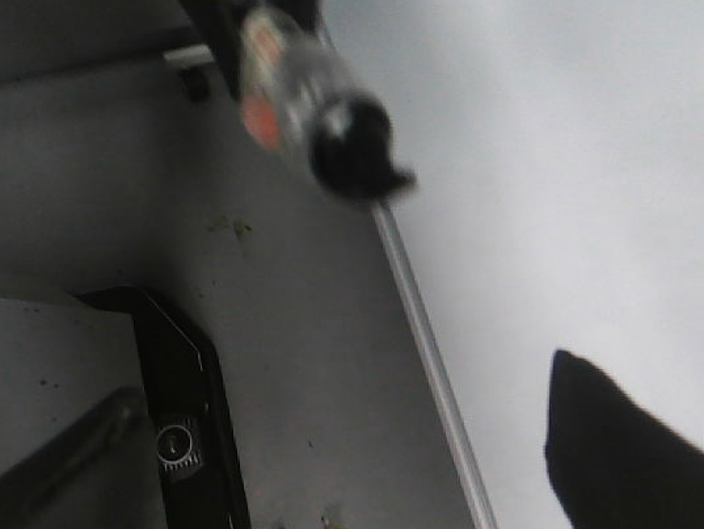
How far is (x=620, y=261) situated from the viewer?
0.331 meters

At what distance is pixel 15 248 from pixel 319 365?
54.5cm

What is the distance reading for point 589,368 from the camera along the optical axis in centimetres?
15.4

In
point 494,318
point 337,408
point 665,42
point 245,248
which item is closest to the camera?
point 665,42

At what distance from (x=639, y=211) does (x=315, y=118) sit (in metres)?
0.260

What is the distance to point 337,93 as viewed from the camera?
10.8cm

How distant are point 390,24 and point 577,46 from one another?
0.507ft

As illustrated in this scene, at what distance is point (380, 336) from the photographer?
3.587 feet

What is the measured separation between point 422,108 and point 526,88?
8.3cm

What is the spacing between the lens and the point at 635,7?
32.0 cm

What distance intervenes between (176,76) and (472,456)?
1.017 m

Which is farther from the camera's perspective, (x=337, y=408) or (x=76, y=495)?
(x=337, y=408)

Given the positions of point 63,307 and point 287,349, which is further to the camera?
point 287,349

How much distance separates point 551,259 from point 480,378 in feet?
0.302

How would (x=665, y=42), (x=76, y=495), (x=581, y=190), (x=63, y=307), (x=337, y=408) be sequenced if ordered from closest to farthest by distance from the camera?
(x=76, y=495) < (x=665, y=42) < (x=581, y=190) < (x=63, y=307) < (x=337, y=408)

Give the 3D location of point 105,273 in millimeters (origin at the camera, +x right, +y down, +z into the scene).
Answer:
(-416, 15, 1090)

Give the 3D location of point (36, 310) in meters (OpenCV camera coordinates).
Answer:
(-0.341, 0.049, 0.698)

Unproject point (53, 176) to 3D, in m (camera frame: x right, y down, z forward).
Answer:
(-0.523, -0.154, 1.127)

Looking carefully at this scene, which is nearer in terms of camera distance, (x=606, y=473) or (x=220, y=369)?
(x=606, y=473)

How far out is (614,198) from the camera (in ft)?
1.090

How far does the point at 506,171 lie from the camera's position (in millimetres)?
383

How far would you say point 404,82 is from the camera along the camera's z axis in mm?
447

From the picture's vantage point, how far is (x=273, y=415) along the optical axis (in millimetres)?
1048
